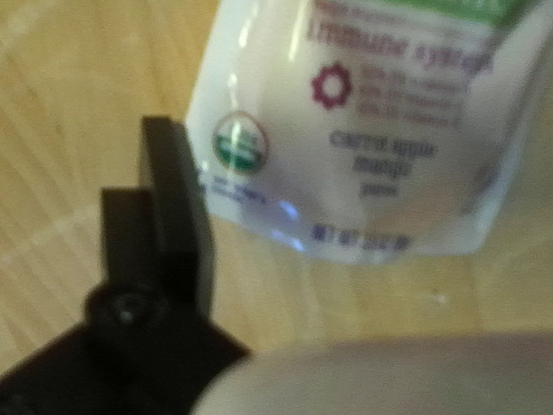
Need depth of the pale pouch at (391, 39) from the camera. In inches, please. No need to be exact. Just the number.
7

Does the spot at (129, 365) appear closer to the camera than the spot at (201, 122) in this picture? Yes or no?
yes

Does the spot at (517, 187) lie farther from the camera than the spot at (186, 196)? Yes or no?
yes

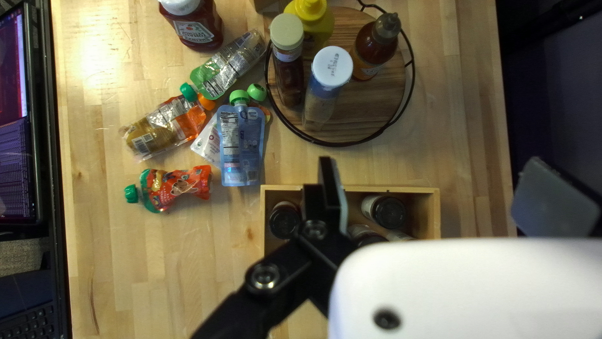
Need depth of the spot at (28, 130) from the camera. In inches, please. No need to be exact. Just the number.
21

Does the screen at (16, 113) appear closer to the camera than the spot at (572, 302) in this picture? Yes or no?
no

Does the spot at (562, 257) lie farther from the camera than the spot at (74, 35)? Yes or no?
no

